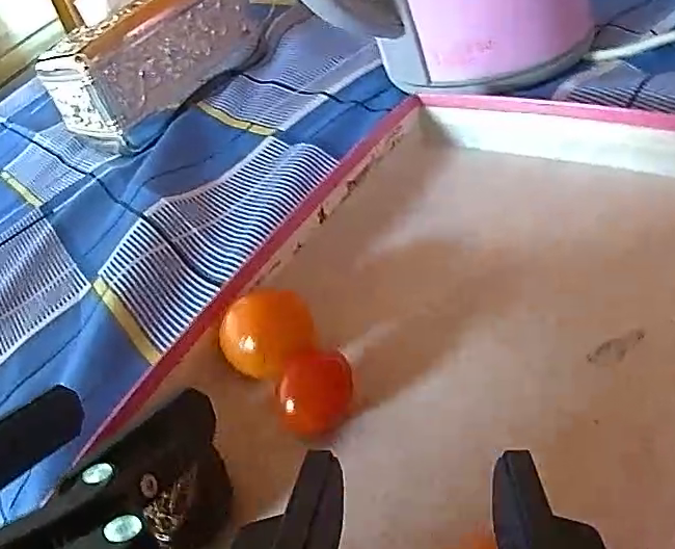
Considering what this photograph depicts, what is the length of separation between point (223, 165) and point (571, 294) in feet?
0.87

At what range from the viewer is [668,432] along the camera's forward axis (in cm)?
17.9

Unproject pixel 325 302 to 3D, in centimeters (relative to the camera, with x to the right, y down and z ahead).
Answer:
(-0.5, 1.2, 27.5)

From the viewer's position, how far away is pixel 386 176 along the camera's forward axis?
320 mm

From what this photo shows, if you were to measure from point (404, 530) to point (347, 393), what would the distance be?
0.05 m

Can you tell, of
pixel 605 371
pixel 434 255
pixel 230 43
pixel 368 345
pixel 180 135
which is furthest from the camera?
pixel 230 43

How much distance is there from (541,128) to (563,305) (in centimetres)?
10.4

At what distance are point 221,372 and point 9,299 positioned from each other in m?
0.21

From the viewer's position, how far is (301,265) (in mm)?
286

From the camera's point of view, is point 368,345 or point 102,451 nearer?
point 102,451

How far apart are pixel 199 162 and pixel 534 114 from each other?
0.779ft

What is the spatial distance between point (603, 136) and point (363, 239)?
0.12 metres

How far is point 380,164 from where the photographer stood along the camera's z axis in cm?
31.9

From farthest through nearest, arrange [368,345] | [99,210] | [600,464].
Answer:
[99,210]
[368,345]
[600,464]

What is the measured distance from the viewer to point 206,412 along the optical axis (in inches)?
6.63

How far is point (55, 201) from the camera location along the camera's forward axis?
0.47 metres

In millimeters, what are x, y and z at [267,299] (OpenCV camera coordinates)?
(-27, 10, 242)

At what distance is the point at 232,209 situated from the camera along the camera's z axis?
1.228 ft

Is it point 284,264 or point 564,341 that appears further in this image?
point 284,264

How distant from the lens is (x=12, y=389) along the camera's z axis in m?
0.31

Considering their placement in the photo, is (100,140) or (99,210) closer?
(99,210)

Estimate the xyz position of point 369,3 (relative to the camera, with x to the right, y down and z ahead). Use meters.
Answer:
(0.015, -0.151, 0.334)

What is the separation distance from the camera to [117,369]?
0.29m
